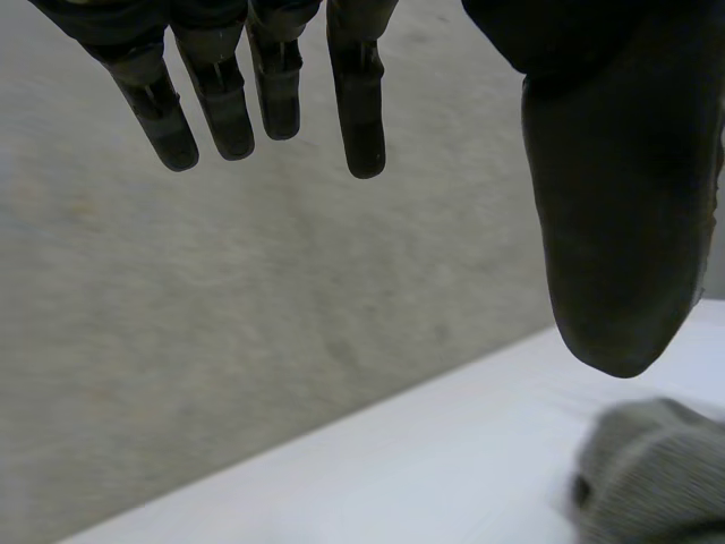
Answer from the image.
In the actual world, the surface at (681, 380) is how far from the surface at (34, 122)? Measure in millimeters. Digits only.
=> 853
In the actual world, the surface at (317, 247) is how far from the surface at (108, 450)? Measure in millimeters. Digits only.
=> 398
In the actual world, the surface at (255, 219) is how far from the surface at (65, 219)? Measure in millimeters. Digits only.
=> 240
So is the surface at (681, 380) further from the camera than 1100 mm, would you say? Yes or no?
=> No.
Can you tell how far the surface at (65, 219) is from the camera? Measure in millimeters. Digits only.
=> 563
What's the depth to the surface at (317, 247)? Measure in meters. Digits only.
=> 0.69
